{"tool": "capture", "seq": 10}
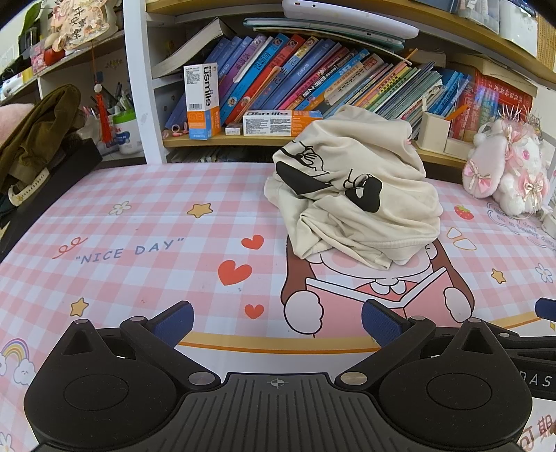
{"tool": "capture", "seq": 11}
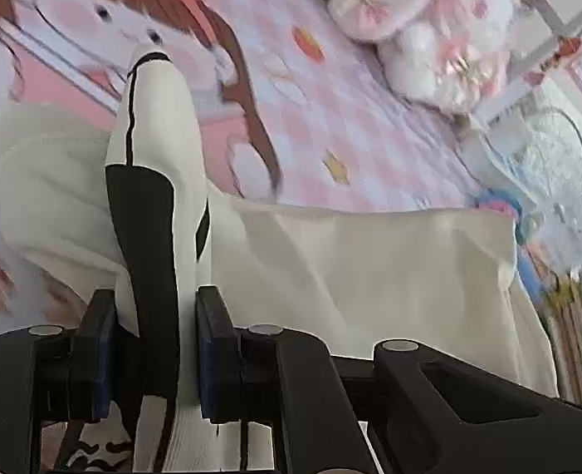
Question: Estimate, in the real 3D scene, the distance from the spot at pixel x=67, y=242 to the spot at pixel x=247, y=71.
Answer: 29 cm

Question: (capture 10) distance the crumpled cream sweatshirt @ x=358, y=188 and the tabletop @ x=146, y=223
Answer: 27 cm

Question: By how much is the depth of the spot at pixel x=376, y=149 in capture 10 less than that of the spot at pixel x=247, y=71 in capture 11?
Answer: 12 cm

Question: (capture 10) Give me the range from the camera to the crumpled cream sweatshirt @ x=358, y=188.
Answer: 26 cm

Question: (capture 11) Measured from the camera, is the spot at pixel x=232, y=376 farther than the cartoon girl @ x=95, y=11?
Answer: no

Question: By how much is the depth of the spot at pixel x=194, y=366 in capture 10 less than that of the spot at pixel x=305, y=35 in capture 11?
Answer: 46 cm

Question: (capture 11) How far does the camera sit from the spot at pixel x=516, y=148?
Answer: 68 cm

